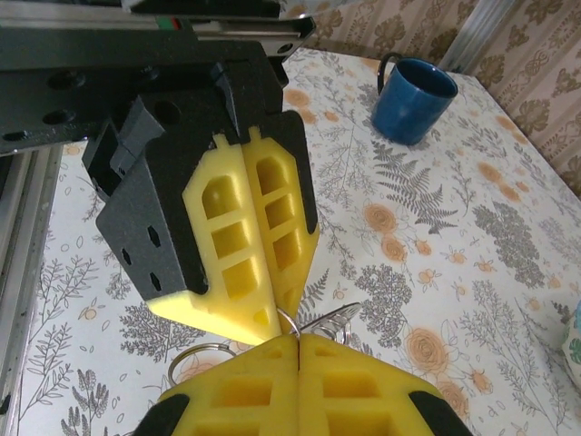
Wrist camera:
How far must I translate sideways so my jaws align with the blue mug at (x=413, y=99)?
Options: left 6.0 inches | right 6.0 inches
-> right 6.0 inches
Along the gripper's forward direction, how far do the fingertips have left to the blue mug at (x=413, y=99)?
Options: 1.6 inches | 15.4 inches | 7.2 inches | 3.4 inches
-> 15.4 inches
